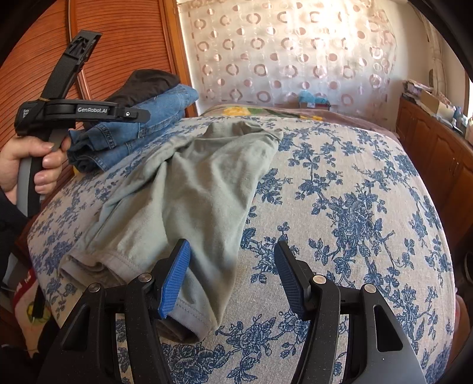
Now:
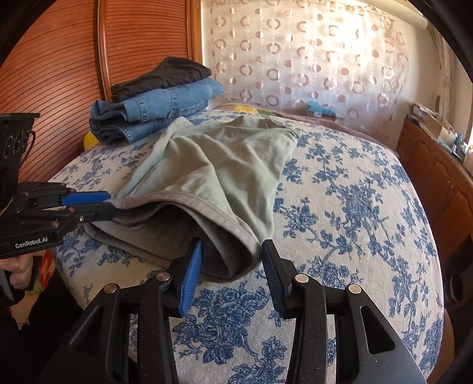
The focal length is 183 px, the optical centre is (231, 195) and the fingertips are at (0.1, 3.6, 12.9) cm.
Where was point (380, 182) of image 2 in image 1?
[383, 183]
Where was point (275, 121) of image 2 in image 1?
[251, 124]
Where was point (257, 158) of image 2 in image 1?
[220, 181]
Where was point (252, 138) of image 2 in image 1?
[221, 152]
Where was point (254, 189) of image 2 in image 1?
[211, 228]
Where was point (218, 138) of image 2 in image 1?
[187, 155]
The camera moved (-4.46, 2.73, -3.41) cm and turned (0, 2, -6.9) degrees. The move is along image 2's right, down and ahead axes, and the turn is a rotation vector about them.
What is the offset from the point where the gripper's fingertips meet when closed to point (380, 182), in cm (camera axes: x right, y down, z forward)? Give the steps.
In image 1: (383, 183)
Lens distortion: too large to triangulate
Depth by eye: about 21.3 cm
Right of the camera: about 23.1 cm
Down from the camera: about -2.0 cm
From the fingertips = (right, down, depth) - fingertips = (23.1, -2.0, 21.3) - (0.1, 3.6, 12.9) = (23.0, -5.6, 8.4) cm
Between the fingers? no
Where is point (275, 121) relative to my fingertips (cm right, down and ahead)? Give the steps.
In image 1: (251, 124)
Lens distortion: too large to triangulate
Depth by eye: about 29.7 cm
Right of the camera: about 7.8 cm
Down from the camera: about -13.1 cm
From the fingertips = (right, down, depth) - fingertips = (7.8, -13.1, 29.7) - (0.1, 3.6, 12.9) = (7.7, -16.7, 16.8) cm
Between the fingers? no
